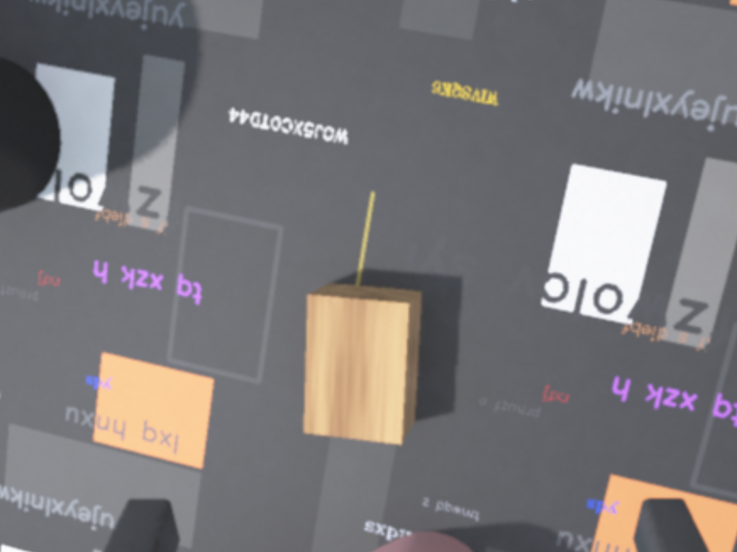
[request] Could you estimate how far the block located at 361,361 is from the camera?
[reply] Roughly 24.0 centimetres from the viewpoint.
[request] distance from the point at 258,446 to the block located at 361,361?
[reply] I'd say 6.0 centimetres.
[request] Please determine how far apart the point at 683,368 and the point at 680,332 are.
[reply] Roughly 1.1 centimetres.
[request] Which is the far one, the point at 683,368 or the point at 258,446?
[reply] I think the point at 258,446.
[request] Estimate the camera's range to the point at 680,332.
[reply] It's about 23.7 centimetres away.
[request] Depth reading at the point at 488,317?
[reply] 25.0 centimetres, roughly.
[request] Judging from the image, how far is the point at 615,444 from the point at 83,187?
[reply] Roughly 19.1 centimetres in a straight line.
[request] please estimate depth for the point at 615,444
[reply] The camera is 24.6 centimetres from the point at 615,444.
